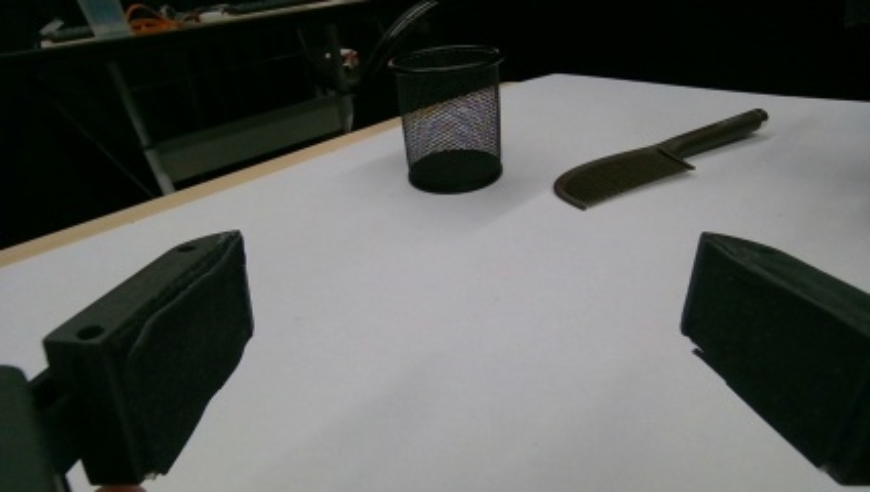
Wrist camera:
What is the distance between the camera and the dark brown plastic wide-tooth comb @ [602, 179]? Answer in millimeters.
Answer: 350 mm
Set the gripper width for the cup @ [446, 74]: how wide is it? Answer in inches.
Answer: 3.1 in
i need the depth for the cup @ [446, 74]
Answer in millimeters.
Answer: 316 mm
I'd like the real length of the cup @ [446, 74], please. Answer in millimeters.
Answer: 120 mm
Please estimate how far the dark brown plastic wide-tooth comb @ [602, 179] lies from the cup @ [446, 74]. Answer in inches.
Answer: 5.7 in
